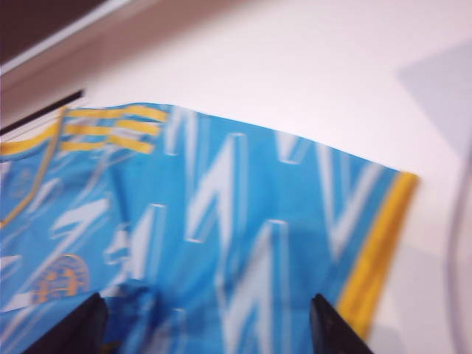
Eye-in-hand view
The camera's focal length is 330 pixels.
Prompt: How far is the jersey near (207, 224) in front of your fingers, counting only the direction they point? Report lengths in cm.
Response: 14.7cm

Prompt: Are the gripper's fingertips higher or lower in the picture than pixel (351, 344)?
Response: higher

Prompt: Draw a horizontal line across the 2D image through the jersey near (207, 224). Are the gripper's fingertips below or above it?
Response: below

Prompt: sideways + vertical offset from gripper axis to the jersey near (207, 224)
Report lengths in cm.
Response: 2.1cm to the left; 9.3cm down

